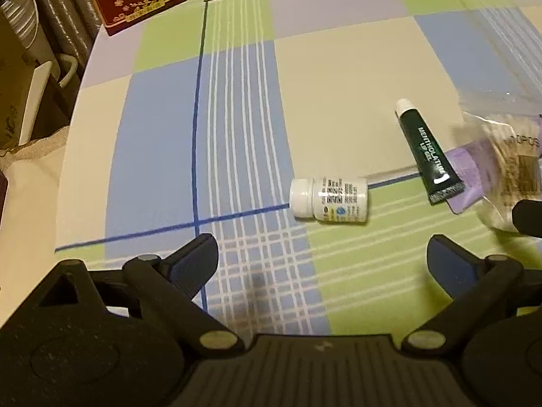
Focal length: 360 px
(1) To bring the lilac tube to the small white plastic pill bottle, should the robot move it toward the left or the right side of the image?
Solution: Left
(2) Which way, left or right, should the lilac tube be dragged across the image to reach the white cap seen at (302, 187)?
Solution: Left
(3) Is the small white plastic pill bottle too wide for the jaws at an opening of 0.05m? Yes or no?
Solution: No
